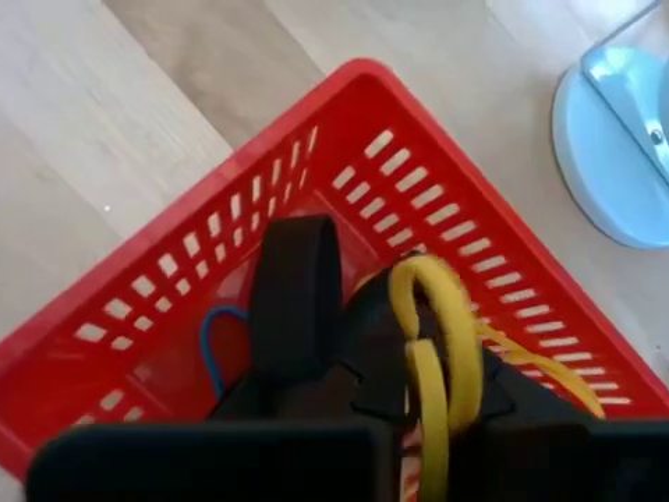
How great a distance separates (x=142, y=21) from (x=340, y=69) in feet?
0.288

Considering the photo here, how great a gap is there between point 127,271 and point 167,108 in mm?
84

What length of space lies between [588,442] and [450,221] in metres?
0.102

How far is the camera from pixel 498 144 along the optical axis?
19.6 centimetres

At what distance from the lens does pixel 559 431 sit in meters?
0.042

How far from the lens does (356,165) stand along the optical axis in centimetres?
14.3

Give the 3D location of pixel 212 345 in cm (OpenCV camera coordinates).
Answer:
(-3.8, 2.9, 14.5)

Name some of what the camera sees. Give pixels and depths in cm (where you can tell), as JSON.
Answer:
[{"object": "red basket", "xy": [135, 335], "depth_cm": 12.3}, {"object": "thin blue band", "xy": [206, 340]}, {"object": "yellow rubber band", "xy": [429, 350]}]

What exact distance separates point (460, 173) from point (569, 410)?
0.240ft

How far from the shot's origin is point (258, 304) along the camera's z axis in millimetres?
125

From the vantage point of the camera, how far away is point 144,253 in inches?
3.61

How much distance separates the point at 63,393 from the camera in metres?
0.100

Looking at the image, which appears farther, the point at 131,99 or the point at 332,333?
the point at 131,99

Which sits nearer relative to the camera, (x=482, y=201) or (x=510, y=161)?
(x=482, y=201)

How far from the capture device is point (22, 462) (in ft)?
0.266

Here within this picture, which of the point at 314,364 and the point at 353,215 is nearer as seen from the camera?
the point at 314,364

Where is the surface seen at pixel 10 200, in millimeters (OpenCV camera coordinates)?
(-94, -15, 138)

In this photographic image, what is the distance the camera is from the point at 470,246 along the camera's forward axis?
0.136 meters
